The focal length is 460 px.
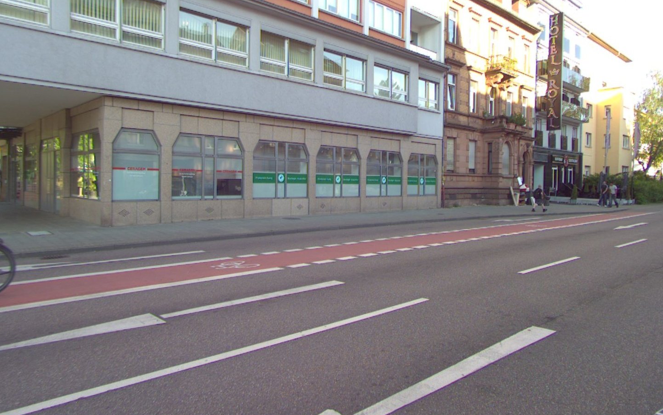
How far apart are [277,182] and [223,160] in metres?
2.69

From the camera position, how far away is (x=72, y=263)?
8798 mm

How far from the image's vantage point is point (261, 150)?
18.7 m

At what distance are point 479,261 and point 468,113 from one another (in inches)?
862

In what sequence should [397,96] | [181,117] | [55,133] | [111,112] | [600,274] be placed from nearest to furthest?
[600,274]
[111,112]
[181,117]
[55,133]
[397,96]

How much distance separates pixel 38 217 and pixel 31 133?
763cm

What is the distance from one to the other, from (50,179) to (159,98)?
291 inches

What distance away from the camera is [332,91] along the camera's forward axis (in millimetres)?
20147

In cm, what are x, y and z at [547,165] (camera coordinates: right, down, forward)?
(1745, -334, 3817)

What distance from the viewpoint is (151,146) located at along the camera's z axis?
49.2 ft

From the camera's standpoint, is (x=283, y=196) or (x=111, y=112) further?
(x=283, y=196)

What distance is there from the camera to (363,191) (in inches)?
885

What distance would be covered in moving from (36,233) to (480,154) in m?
26.1

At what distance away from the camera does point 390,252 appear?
10.5 meters

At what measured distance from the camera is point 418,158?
25.9 m

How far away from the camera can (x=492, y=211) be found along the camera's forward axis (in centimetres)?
2564

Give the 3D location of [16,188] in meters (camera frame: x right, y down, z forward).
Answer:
(-17.39, -1.00, 24.22)

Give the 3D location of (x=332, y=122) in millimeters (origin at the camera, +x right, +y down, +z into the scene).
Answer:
(9, -3737, 20779)

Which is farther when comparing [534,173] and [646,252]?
[534,173]

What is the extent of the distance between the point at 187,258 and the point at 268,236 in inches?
168

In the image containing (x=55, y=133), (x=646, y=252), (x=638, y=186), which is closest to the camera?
(x=646, y=252)

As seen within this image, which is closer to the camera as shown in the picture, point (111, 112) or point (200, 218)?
point (111, 112)

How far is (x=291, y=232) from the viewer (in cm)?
1468
